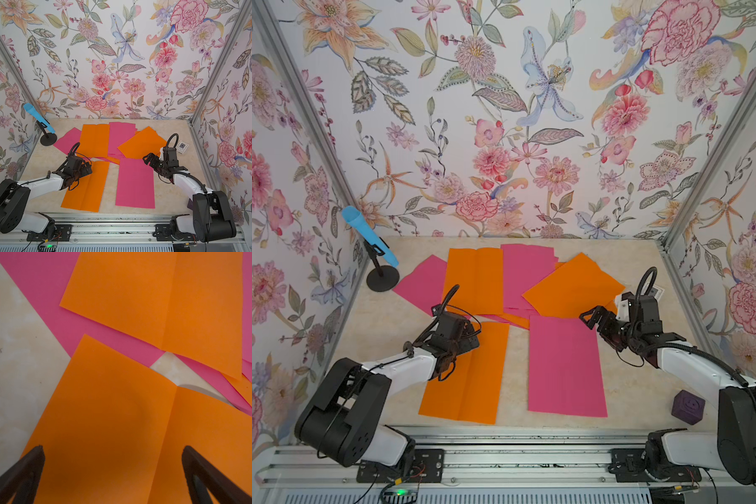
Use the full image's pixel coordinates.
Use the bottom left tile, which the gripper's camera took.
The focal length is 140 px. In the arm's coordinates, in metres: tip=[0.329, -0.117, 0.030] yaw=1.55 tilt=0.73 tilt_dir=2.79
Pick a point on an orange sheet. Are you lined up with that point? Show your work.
Orange sheet: at (110, 404)
Spot straight below the gripper: (108, 448)
Error right in the image ≈ 0.001 m
Error up in the image ≈ 0.031 m
Image right, in the arm's axes = (cos(yaw), sin(yaw)) = (cos(1.55), sin(1.55)) = (0.021, 1.000)
Image up, in the arm's axes = (-sin(yaw), cos(yaw)) = (-1.000, 0.021)
Move = error right × image right + error up × image up = 0.001 × (0.021, 1.000) + 0.031 × (-1.000, 0.021) = (-0.031, 0.002) m
New position = tip + move = (0.329, -0.117) + (-0.031, 0.002) = (0.298, -0.115) m
Length of the move = √((-0.031)² + 0.002²) = 0.031 m
Lined up (within 0.02 m)? 0.031 ≥ 0.02, so no
